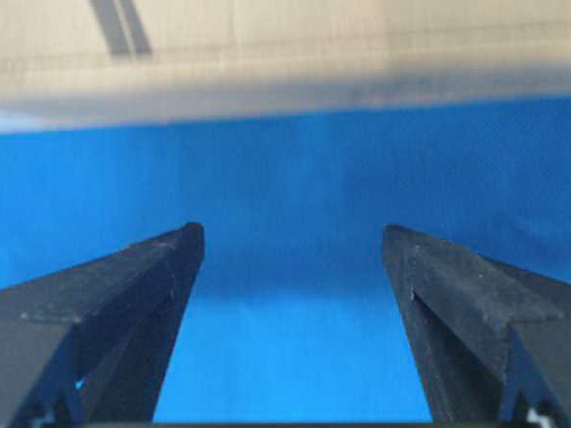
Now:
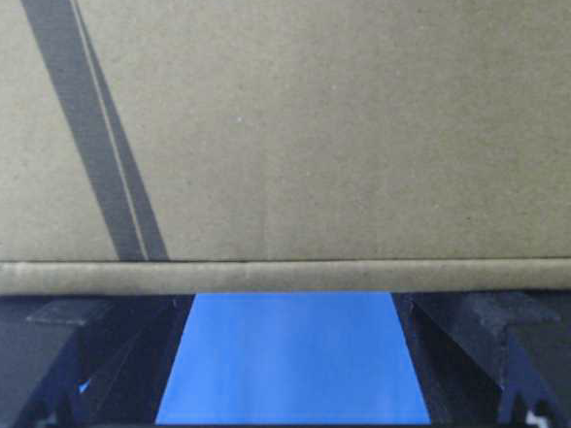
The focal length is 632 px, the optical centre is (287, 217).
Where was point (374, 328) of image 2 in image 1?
hidden
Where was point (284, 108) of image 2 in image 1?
out of view
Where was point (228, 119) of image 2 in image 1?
out of view
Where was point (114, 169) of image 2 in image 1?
out of view
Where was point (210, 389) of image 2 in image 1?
out of view
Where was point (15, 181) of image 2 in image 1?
out of view
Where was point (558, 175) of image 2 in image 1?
out of view
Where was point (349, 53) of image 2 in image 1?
out of view
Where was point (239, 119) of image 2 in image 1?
out of view
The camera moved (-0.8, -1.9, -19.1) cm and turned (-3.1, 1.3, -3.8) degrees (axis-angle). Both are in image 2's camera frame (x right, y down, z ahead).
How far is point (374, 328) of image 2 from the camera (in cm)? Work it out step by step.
In image 1: hidden, so can't triangulate
Depth by eye ~ 39.0 cm
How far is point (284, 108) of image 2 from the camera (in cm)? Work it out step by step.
In image 1: out of view, so can't triangulate
Depth by eye ~ 8.8 cm
